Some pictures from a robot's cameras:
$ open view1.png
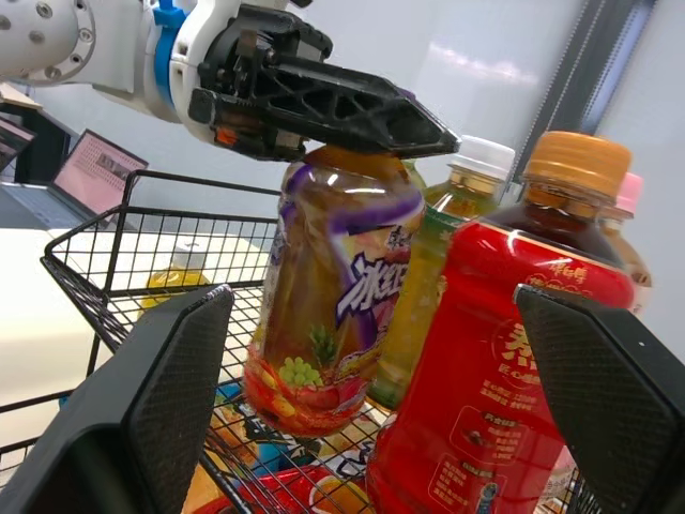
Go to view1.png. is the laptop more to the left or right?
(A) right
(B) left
B
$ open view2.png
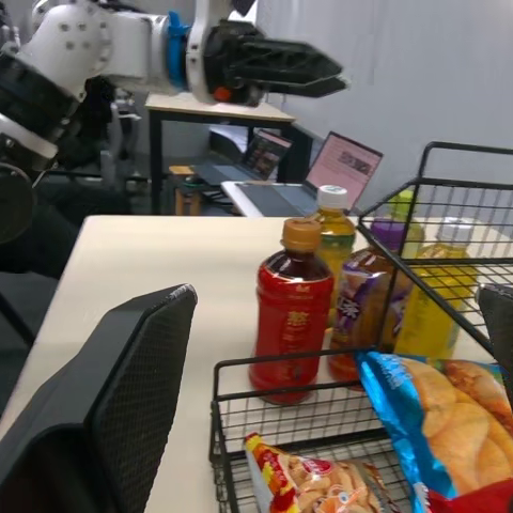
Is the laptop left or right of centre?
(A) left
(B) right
B
